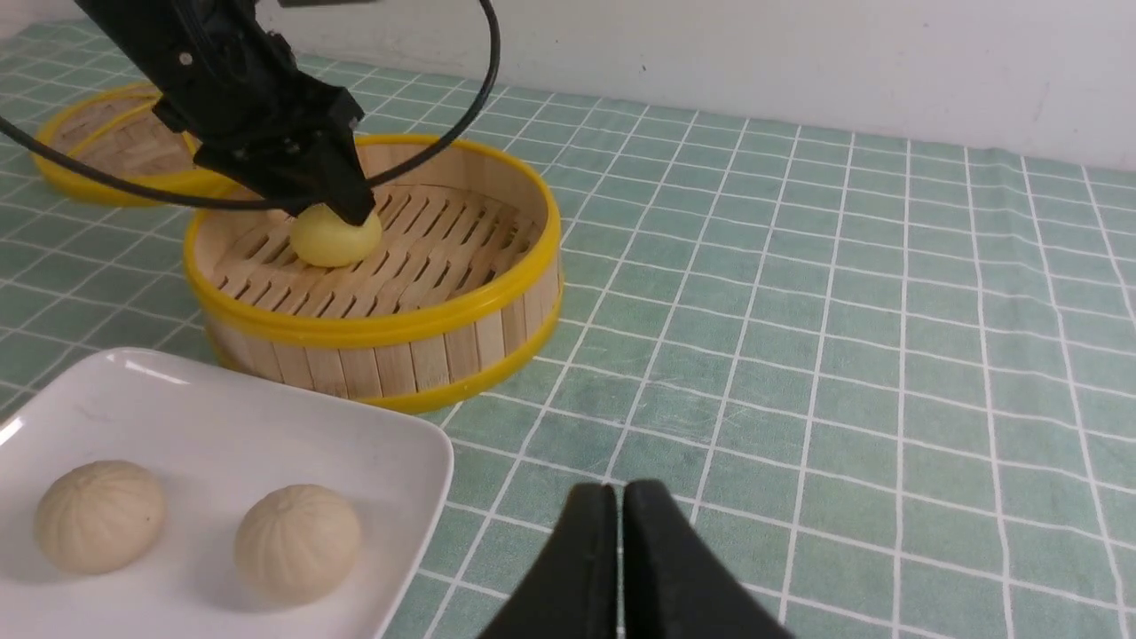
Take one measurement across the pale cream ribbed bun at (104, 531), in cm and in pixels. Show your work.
Real size: about 5.0 cm
Edge pixels: (84, 465), (116, 570)
Size in the image = sqrt((116 - 84)^2 + (570 - 465)^2) = 110 px
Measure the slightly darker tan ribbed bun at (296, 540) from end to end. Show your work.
Real size: about 5.2 cm
Edge pixels: (259, 501), (339, 587)
Size in the image = sqrt((339 - 259)^2 + (587 - 501)^2) = 117 px
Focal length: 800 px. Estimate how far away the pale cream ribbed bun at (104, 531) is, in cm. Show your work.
Distance from the camera = focal length * real size / size in the image = 800 * 5.0 / 110 = 36.4 cm
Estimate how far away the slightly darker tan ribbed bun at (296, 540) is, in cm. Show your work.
Distance from the camera = focal length * real size / size in the image = 800 * 5.2 / 117 = 35.6 cm
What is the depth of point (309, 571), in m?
0.347
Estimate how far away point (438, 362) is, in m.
0.447
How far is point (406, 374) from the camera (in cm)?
44.5
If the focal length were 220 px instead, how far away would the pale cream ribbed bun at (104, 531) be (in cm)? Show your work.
Distance from the camera = focal length * real size / size in the image = 220 * 5.0 / 110 = 10.0 cm
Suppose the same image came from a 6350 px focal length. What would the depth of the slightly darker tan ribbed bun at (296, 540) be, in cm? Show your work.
Distance from the camera = focal length * real size / size in the image = 6350 * 5.2 / 117 = 282.2 cm
